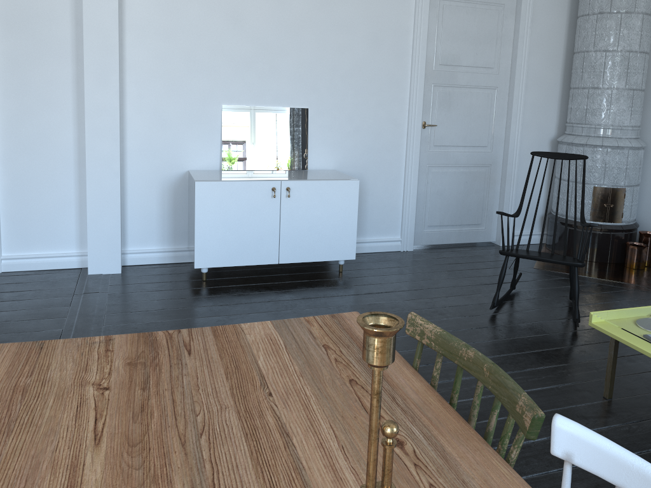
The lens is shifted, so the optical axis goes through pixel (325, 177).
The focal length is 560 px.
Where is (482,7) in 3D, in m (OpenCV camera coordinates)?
(1.40, -1.51, 4.98)

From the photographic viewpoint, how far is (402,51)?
187 inches

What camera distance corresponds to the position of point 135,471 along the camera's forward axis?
93cm

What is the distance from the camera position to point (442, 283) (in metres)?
4.16

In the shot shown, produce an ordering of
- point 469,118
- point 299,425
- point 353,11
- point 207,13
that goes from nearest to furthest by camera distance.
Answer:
1. point 299,425
2. point 207,13
3. point 353,11
4. point 469,118

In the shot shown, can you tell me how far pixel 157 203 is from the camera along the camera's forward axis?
14.1 feet

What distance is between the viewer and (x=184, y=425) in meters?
1.06

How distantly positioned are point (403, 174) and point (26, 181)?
2.96 meters

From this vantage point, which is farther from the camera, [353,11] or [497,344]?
[353,11]

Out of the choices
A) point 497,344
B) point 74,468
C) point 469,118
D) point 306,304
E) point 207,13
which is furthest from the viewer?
point 469,118

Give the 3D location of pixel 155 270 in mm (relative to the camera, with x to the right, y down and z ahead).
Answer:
(-1274, 698, 4194)

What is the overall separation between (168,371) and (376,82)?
12.3ft

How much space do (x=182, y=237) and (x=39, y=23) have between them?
183 centimetres

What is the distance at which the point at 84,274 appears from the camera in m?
4.02

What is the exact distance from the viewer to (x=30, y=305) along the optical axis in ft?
11.2

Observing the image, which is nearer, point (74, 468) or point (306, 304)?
point (74, 468)

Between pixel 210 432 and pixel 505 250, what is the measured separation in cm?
298

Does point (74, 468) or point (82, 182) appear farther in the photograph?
point (82, 182)

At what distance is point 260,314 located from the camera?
135 inches

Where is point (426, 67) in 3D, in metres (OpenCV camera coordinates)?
(0.89, -0.96, 4.89)

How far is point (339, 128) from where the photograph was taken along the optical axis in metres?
4.66

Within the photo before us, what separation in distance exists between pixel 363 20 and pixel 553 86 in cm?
201

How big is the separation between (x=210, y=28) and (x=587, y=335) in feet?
10.8
